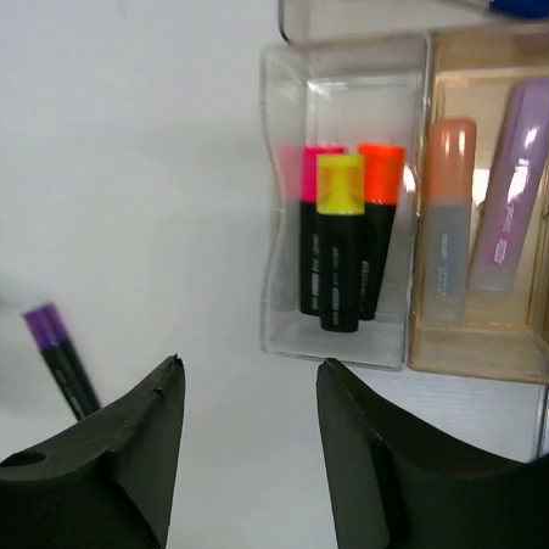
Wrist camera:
- Ignoring left-right and up-down, how far ahead of the fingers along the gripper's pointing direction is the purple-capped highlighter at (536, 100), in cm? Format: JSON
- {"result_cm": 15.2}
- State the lateral offset of the purple-capped highlighter at (536, 100) with respect to the gripper tips. I need it in cm. Format: JSON Count right as positive.
- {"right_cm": 14.5}
